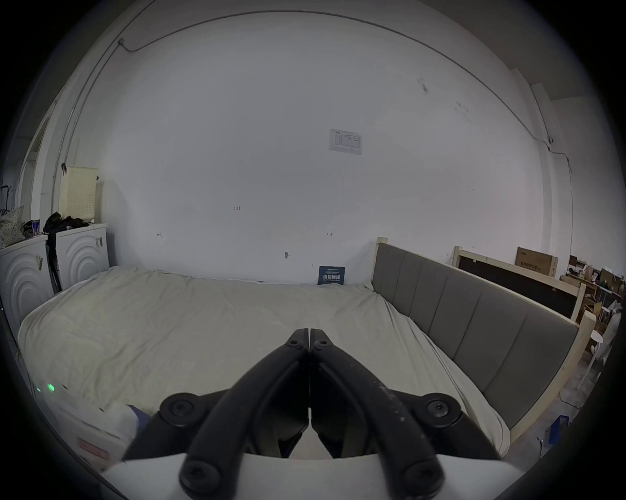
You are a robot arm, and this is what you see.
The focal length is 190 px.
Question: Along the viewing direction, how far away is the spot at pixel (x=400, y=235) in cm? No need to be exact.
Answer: 125 centimetres

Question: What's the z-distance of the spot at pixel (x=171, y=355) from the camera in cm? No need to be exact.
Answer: 40 centimetres

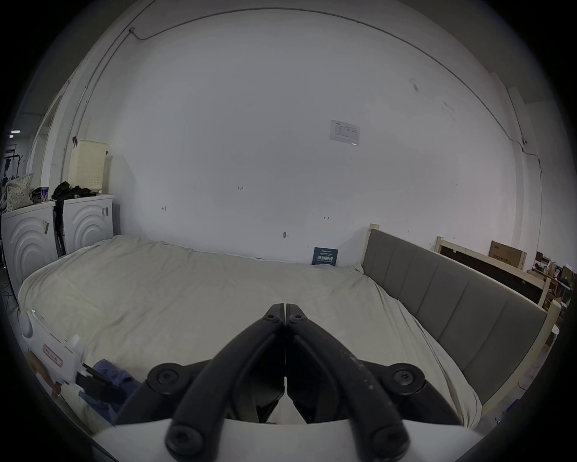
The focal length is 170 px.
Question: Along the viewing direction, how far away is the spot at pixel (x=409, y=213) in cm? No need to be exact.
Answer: 116 centimetres

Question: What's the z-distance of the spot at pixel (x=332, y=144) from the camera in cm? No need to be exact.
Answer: 107 centimetres

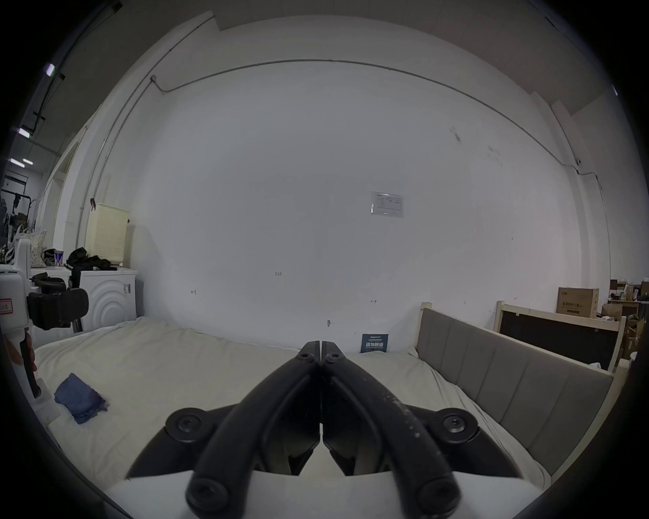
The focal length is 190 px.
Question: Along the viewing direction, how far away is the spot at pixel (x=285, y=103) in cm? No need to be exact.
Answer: 123 centimetres

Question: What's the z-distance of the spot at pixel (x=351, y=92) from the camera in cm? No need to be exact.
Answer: 123 centimetres

